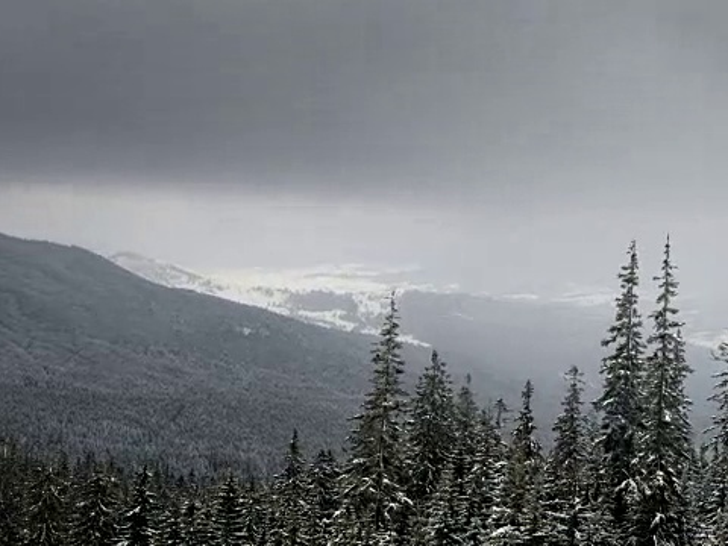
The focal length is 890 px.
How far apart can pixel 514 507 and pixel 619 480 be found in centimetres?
646

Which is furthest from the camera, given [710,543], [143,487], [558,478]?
[143,487]

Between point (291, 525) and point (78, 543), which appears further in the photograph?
point (78, 543)

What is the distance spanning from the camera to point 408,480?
60843mm

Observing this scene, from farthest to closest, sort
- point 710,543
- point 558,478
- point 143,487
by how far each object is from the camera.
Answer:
point 143,487 > point 558,478 > point 710,543

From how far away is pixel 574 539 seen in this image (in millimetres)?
40968

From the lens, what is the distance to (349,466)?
47.1m

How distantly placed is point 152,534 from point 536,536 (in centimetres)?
3371

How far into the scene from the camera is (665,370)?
4081 centimetres

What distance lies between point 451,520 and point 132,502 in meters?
28.7

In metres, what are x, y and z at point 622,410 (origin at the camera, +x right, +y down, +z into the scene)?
(12.69, 6.73, 43.75)

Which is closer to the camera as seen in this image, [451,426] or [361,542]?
[361,542]

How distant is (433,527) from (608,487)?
9269mm

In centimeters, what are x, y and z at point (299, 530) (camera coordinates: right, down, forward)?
(-418, 1667, 5781)

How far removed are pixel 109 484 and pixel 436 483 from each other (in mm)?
26612

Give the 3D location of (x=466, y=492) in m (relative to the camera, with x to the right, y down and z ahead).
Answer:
(5.87, 12.56, 51.12)

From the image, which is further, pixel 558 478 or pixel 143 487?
pixel 143 487

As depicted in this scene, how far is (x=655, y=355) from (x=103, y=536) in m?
46.5

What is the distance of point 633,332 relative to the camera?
43.0 meters

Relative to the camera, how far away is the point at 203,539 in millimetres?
65625

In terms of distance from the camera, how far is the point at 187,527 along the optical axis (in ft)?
214

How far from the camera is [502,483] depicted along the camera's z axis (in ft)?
143

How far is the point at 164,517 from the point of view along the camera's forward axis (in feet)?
220
